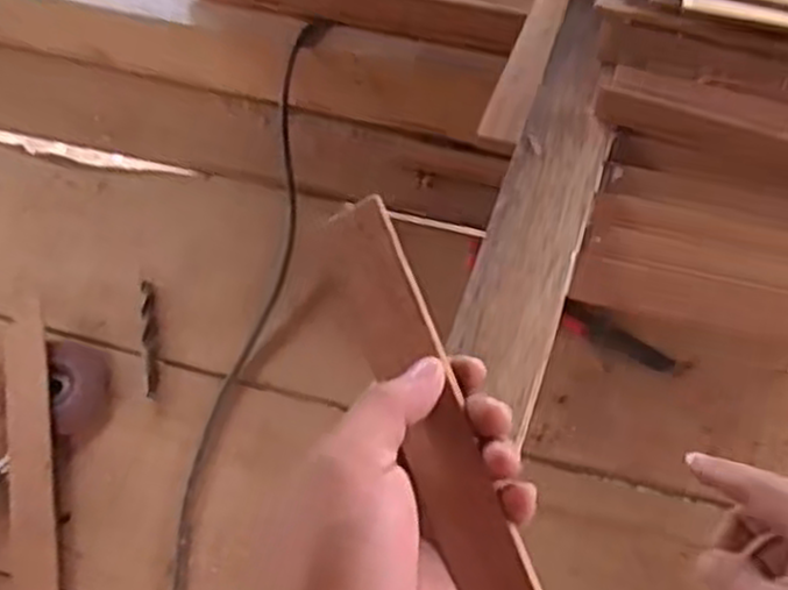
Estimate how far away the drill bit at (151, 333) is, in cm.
75.8
